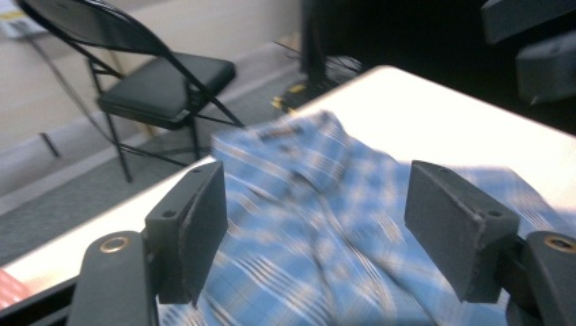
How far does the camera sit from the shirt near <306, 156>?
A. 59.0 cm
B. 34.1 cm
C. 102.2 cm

B. 34.1 cm

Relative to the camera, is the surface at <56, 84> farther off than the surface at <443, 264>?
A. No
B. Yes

B. Yes

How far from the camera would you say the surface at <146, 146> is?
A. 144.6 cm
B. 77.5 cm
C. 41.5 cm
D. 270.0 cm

A. 144.6 cm

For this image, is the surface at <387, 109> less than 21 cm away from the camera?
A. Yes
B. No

B. No

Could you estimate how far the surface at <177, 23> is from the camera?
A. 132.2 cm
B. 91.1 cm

A. 132.2 cm

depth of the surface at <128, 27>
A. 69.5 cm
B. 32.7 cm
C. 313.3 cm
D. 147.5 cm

A. 69.5 cm

